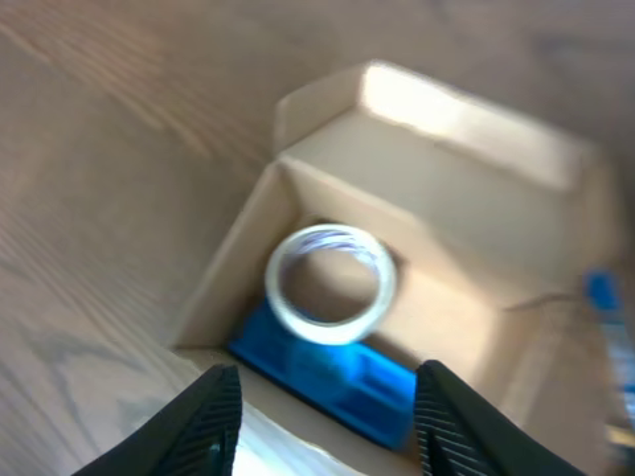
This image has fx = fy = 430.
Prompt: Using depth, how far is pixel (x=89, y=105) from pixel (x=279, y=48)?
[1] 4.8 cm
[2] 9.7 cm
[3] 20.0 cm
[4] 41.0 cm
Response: [3] 20.0 cm

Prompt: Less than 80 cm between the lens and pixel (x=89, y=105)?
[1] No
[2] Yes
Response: [2] Yes

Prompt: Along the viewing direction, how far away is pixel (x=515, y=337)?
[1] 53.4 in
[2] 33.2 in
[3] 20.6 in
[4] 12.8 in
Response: [4] 12.8 in

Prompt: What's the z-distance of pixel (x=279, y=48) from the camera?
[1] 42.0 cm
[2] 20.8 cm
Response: [1] 42.0 cm

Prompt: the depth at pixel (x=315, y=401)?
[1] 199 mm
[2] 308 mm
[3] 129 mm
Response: [2] 308 mm

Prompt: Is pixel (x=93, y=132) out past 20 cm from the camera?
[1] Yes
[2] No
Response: [1] Yes

